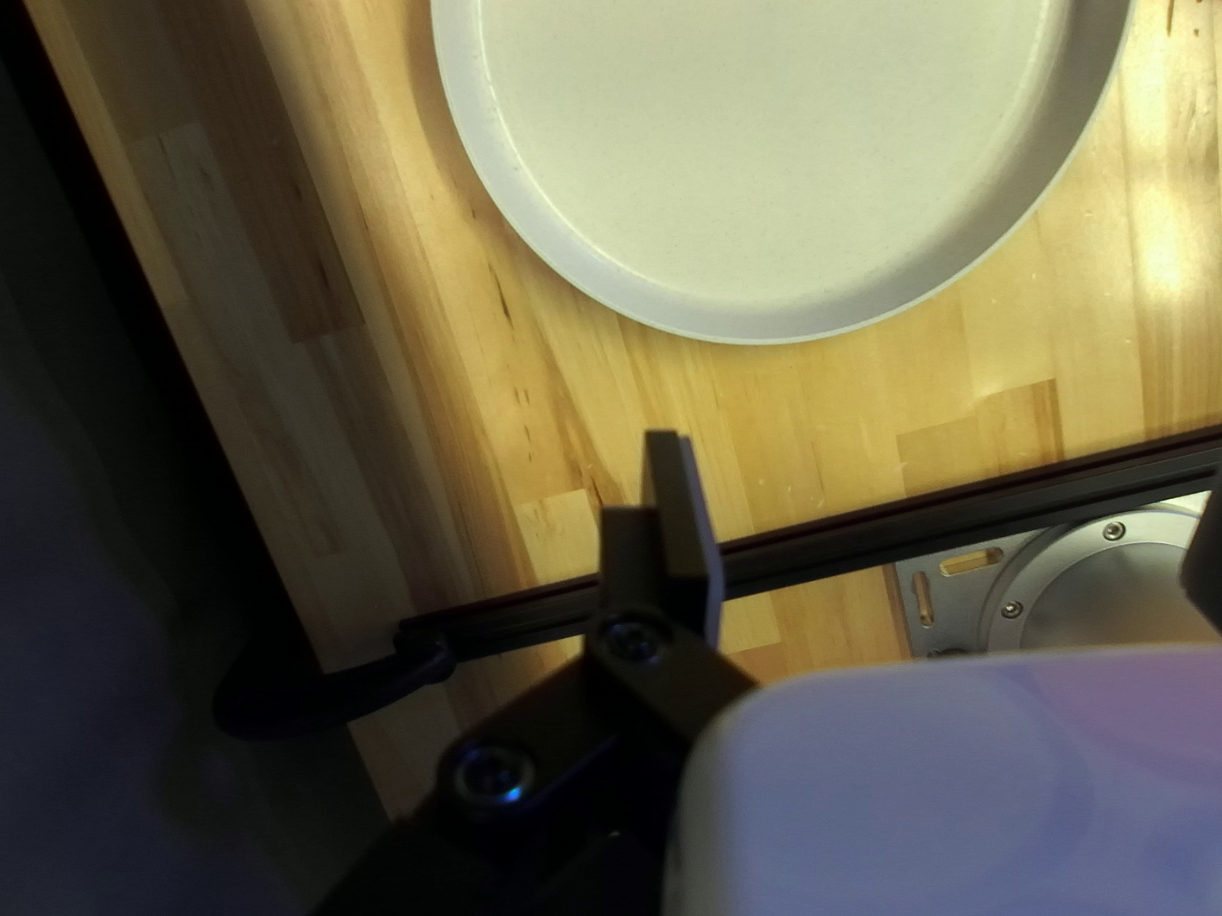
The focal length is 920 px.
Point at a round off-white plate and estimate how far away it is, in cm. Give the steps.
Location: (764, 150)
Edge pixels: (473, 163), (1064, 163)
Size in the image = 1064 − 473 = 591 px
Real size ≈ 22.3 cm
Distance from the camera = focal length × real size / size in the image = 920 × 22.3 / 591 = 34.7 cm
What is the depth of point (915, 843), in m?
0.065
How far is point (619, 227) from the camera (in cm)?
37.2
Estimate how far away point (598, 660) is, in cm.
10.1
